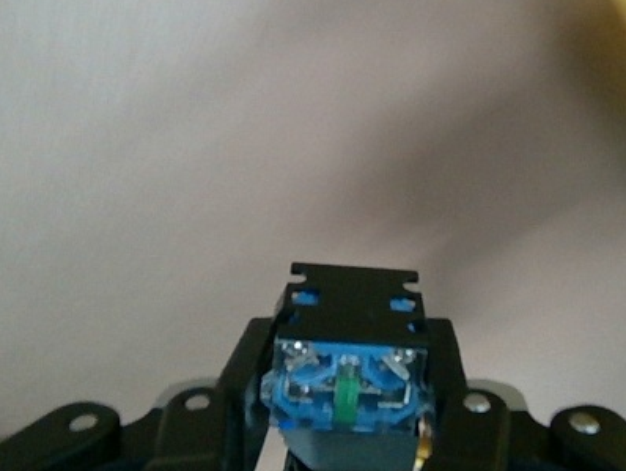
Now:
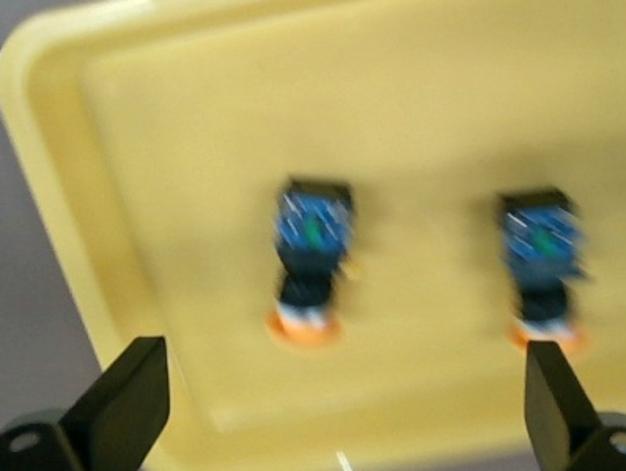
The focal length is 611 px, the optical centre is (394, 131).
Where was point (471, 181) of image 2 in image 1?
out of view
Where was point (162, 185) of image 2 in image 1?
out of view
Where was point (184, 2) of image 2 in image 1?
out of view
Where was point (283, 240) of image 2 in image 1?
out of view
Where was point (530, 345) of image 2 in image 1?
on the gripper
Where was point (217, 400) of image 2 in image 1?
out of view
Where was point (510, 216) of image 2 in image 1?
out of view
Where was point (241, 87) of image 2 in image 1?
out of view
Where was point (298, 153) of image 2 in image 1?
out of view
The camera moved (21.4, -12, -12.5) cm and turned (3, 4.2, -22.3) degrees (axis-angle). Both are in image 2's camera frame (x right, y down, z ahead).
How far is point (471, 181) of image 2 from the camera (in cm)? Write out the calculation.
Same point in image 1: out of view, so can't triangulate
Estimated depth: about 31.4 cm
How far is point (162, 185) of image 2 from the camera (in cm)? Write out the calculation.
Same point in image 1: out of view, so can't triangulate
Estimated depth: about 31.3 cm
